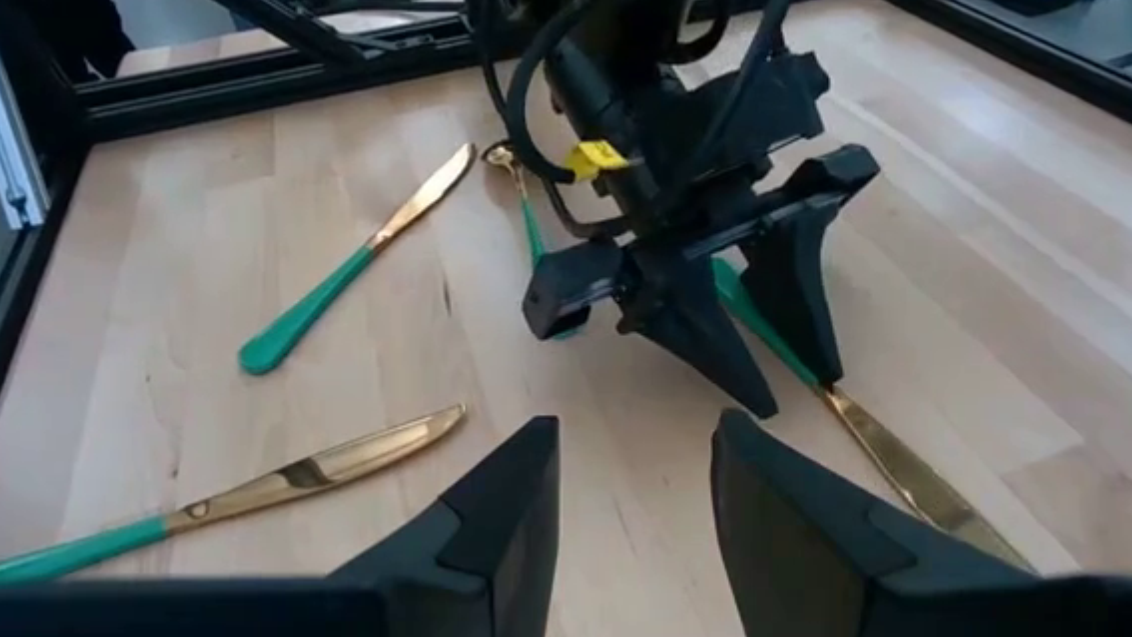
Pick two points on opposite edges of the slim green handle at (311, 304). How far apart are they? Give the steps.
Physical size ≈ 9.9 cm
Edges: (246, 370), (368, 248)
Apparent size = √((368 − 246)² + (370 − 248)²) = 173 px
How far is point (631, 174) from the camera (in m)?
0.279
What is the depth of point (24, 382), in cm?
33.3
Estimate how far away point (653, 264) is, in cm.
27.5
